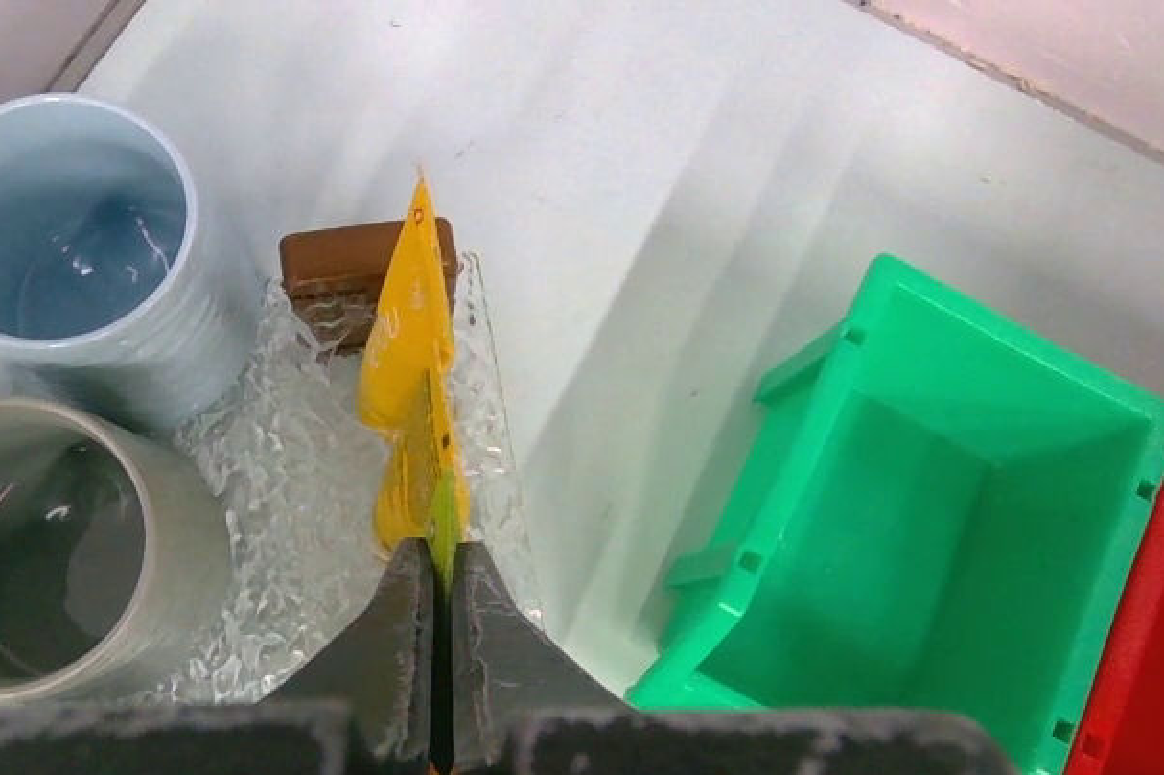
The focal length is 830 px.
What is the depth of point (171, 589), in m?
0.259
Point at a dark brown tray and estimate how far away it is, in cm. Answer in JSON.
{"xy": [367, 259], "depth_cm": 27.7}
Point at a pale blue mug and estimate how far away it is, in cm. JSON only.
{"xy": [54, 240], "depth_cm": 32.7}
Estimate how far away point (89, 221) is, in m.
0.334
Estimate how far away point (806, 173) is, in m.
0.387
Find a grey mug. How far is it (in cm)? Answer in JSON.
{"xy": [6, 547], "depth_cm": 31.4}
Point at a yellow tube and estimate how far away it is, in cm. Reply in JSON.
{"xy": [409, 365], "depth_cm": 23.3}
